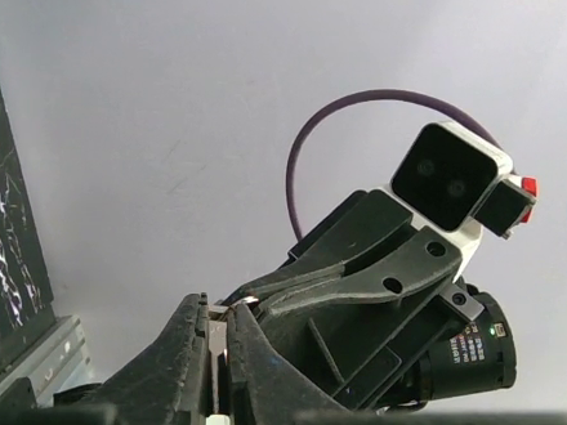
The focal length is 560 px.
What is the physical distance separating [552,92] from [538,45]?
0.061 metres

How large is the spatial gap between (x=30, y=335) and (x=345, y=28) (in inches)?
21.05

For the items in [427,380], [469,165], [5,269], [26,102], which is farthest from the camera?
[26,102]

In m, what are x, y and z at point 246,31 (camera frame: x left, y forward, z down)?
(0.048, 0.713, -0.226)

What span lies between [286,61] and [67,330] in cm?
45.3

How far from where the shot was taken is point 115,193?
72.3 cm

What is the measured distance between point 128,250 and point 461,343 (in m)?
0.527

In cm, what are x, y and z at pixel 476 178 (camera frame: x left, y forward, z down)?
(-8.8, 26.9, -1.5)

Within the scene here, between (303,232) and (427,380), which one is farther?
(303,232)

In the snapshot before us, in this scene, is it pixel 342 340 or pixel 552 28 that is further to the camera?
pixel 552 28

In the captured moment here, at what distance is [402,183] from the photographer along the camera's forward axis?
0.288m

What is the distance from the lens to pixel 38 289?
0.660m

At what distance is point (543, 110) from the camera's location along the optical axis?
749 millimetres

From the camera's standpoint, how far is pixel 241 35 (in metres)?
0.713

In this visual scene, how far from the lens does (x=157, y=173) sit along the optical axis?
0.724 m

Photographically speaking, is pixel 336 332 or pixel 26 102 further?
pixel 26 102

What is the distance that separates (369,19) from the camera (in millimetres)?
722

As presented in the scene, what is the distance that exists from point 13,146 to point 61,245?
0.470 ft

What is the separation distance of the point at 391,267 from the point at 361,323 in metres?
0.026

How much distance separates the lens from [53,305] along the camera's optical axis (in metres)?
0.726

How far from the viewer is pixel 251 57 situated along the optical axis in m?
0.716

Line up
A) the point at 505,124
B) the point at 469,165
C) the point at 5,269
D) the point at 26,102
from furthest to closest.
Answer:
the point at 505,124 → the point at 26,102 → the point at 5,269 → the point at 469,165

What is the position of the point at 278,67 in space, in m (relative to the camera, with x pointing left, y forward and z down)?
(0.008, 0.720, -0.182)
